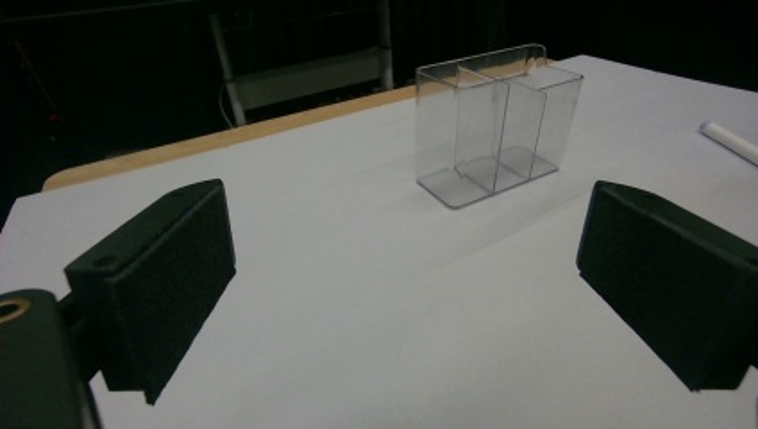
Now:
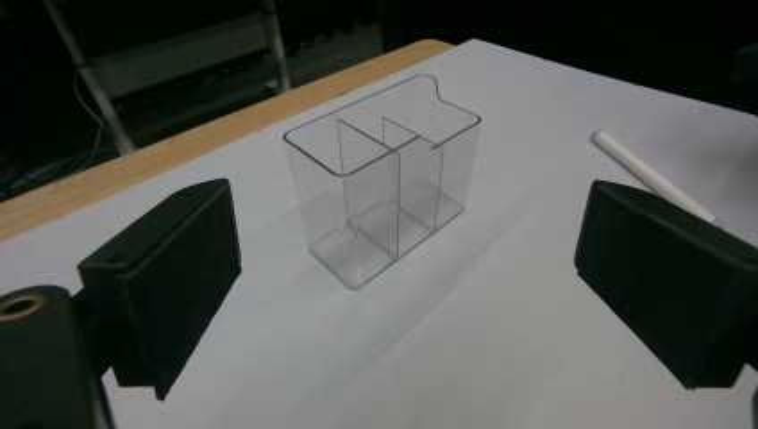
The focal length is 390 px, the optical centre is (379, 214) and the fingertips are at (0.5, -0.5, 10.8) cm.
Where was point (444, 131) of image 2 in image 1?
[547, 81]
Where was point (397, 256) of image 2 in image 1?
[494, 192]
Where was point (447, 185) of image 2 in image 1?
[543, 152]
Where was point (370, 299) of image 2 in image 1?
[467, 217]
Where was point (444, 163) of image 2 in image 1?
[543, 118]
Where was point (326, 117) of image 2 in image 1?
[448, 65]
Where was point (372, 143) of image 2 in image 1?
[484, 77]
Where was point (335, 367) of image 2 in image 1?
[432, 255]
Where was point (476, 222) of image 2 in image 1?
[569, 179]
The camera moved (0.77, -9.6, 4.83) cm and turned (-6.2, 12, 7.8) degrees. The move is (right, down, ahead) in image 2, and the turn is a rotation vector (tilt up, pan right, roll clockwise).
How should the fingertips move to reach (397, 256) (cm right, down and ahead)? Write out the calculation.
Same point in image 1: (494, 192)
Lens distortion: small
With the camera's turn undone = (494, 192) rotated by (6.2, -12, -7.8) degrees = (404, 141)
Disparity in y = 141 - 256 = -115 px
Pixels from centre = 141 - 214 = -73 px
Depth = (focal length * move down - pixels from centre * move ahead) / disparity = (390 * (-9.6) - (-73) * 4.83) / (-115) = (-3744 - (-352.59)) / (-115) = -3391.41 / (-115) = 29.5 cm
Right of the camera = (x - centre x) * depth / focal length = (397 - 379) * 29.5 / 390 = 1.4 cm
Down from the camera = (y - centre y) * depth / focal length = (256 - 214) * 29.5 / 390 = 3.2 cm
From the fingertips = (right, down, depth) - fingertips = (1.4, 3.2, 29.5) - (0.5, -0.5, 10.8) = (0.9, 3.7, 18.7) cm
Between the fingers? no
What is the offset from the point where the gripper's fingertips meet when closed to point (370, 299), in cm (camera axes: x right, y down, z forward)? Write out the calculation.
Same point in image 1: (467, 217)
Lens distortion: small
With the camera's turn undone = (467, 217) rotated by (6.2, -12, -7.8) degrees = (381, 169)
Disparity in y = 169 - 299 = -130 px
Pixels from centre = 169 - 214 = -45 px
Depth = (focal length * move down - pixels from centre * move ahead) / disparity = (390 * (-9.6) - (-45) * 4.83) / (-130) = (-3744 - (-217.35)) / (-130) = -3526.65 / (-130) = 27.1 cm
Right of the camera = (x - centre x) * depth / focal length = (370 - 379) * 27.1 / 390 = -0.6 cm
Down from the camera = (y - centre y) * depth / focal length = (299 - 214) * 27.1 / 390 = 5.9 cm
From the fingertips = (right, down, depth) - fingertips = (-0.6, 5.9, 27.1) - (0.5, -0.5, 10.8) = (-1.1, 6.4, 16.3) cm
Between the fingers? no
